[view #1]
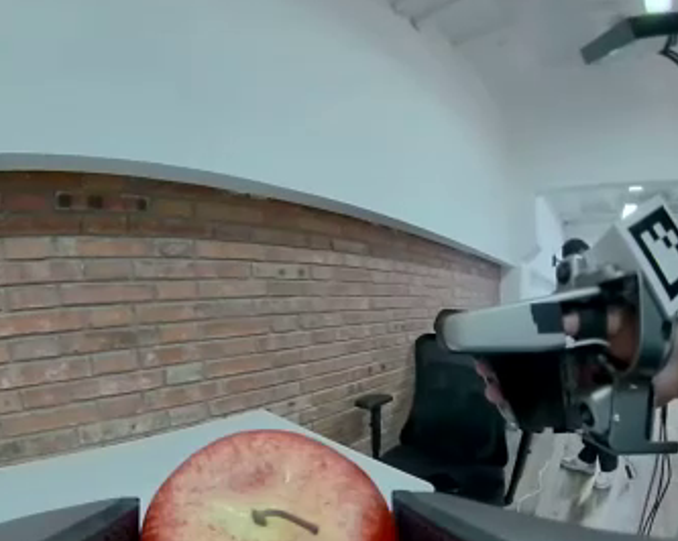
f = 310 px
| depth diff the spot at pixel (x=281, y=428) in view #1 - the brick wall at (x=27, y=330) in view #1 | 27 cm |
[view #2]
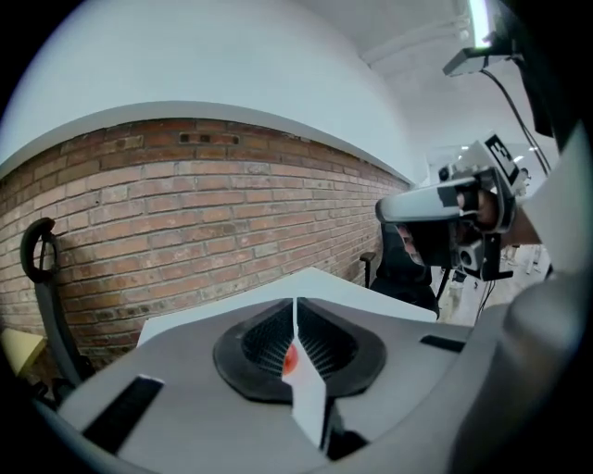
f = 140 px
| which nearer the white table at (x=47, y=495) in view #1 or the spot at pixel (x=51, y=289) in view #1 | the white table at (x=47, y=495) in view #1 |
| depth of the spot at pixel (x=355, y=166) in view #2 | 93 cm |
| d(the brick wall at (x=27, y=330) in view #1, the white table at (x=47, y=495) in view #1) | 36 cm |
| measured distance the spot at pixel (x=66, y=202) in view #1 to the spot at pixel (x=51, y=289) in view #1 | 21 cm |
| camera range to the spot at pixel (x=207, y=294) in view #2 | 44 cm |
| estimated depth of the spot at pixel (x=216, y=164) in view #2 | 43 cm |
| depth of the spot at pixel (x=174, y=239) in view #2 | 37 cm |
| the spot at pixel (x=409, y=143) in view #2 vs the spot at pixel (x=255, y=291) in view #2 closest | the spot at pixel (x=255, y=291) in view #2 |
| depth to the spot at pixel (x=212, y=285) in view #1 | 81 cm |
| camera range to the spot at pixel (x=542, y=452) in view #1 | 199 cm |
